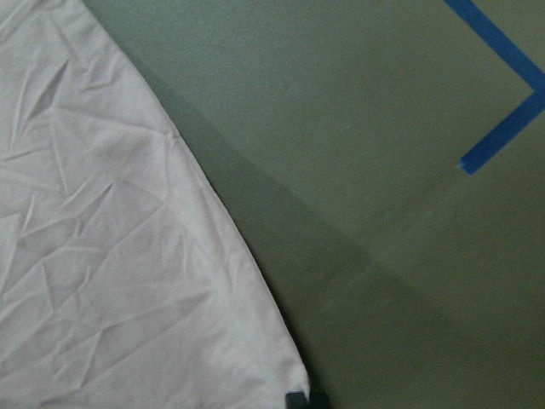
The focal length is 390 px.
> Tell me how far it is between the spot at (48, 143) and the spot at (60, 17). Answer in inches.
2.9
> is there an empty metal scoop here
No.
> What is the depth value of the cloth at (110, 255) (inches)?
8.3
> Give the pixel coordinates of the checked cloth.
No checked cloth in view.
